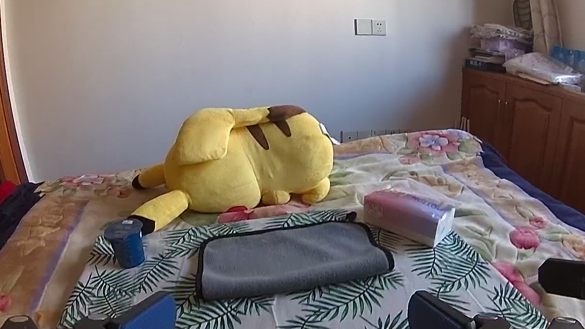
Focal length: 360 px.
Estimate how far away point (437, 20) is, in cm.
168.0
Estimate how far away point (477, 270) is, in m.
0.532
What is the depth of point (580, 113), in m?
1.065
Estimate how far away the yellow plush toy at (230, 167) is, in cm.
80.7
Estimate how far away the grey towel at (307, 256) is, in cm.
55.9
